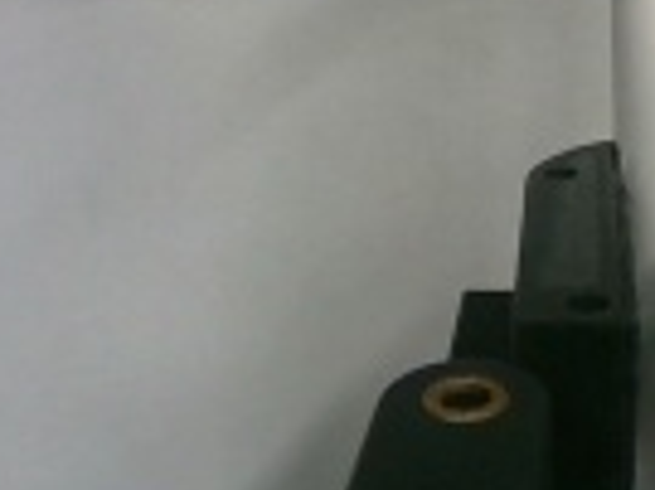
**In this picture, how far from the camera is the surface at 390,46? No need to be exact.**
It's roughly 205mm from the lens.

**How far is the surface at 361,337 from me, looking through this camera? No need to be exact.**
Somewhere near 175mm.

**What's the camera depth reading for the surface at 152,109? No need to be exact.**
That's 203mm.

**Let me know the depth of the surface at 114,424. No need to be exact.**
About 172mm from the camera.

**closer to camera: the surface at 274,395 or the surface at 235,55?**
the surface at 274,395

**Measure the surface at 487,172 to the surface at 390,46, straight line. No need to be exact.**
Roughly 35mm in a straight line.

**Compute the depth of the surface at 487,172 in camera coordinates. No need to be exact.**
188mm or so.

